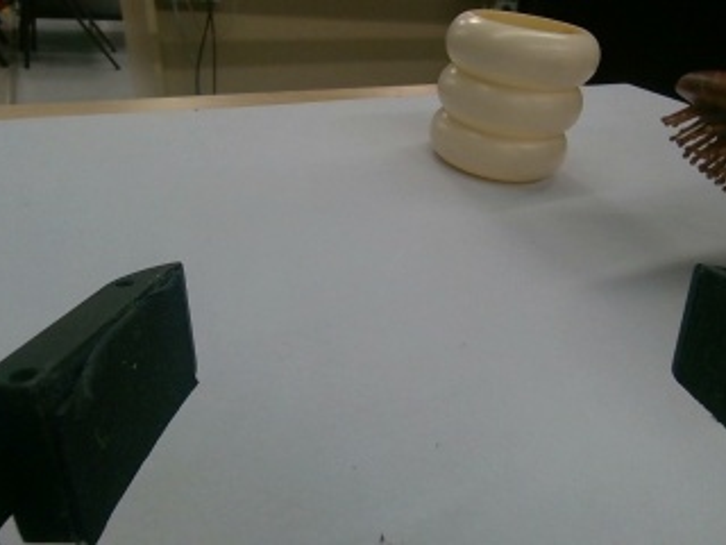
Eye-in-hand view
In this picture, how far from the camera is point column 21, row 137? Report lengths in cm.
33.5 centimeters

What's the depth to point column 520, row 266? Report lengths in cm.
26.4 centimeters

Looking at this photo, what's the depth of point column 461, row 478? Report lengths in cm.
15.7 centimeters

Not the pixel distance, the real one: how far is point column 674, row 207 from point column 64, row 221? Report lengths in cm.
39.3 centimeters

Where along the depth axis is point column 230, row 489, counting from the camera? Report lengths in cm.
14.7 centimeters

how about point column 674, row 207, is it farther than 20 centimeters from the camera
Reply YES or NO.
YES

